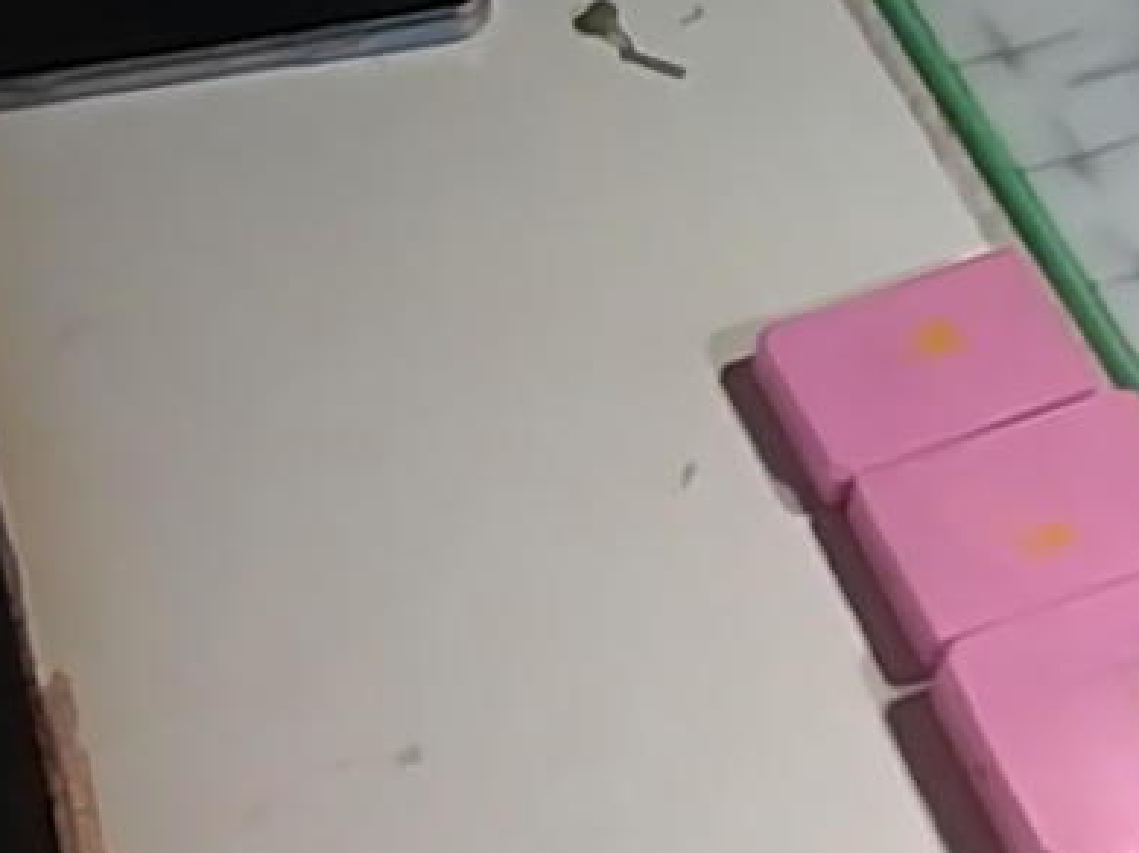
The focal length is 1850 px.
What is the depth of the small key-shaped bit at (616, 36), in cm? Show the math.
Endpoints: (578, 11), (687, 76)
True span ≈ 3.5 cm
Span in the image = √((687 − 578)² + (76 − 11)²) = 127 px
Depth = focal length × true span / span in the image = 1850 × 3.5 / 127 = 51.0 cm
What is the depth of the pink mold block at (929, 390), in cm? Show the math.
Endpoints: (780, 423), (1060, 302)
True span ≈ 7.1 cm
Span in the image = √((1060 − 780)² + (423 − 302)²) = 305 px
Depth = focal length × true span / span in the image = 1850 × 7.1 / 305 = 43.1 cm
